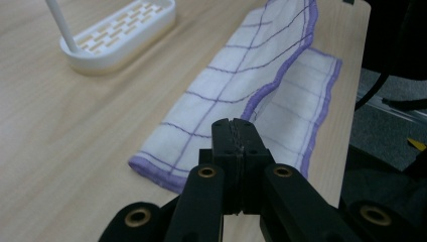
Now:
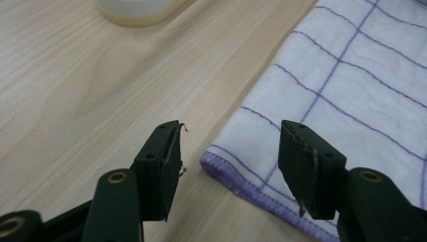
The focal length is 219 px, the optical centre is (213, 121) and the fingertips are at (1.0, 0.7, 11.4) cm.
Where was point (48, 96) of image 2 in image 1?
[28, 130]
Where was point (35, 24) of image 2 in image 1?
[20, 80]
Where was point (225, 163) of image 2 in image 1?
[145, 161]
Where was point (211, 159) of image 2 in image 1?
[135, 160]
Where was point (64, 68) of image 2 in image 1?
[42, 109]
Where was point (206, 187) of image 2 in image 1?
[134, 180]
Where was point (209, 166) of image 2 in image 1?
[134, 165]
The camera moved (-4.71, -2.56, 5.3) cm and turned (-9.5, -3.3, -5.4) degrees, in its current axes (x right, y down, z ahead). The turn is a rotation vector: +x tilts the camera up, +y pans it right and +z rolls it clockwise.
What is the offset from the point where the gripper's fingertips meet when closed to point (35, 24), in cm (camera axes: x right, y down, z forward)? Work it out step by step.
Match in image 1: (20, 80)
Lens distortion: small
Without the rotation = (20, 80) rotated by (9.5, 3.3, 5.4) degrees = (39, 26)
Shift in x = 39 − 35 = 4 px, too small to triangulate
Depth by eye ≈ 16.8 cm
Right of the camera ≈ -13.8 cm
Down from the camera ≈ -7.5 cm
Offset = (right, down, depth) − fingertips = (-13.8, -7.5, 16.8) − (1.0, 0.7, 11.4) = (-14.8, -8.2, 5.4) cm
If I closed now, would that point be between the fingertips? no
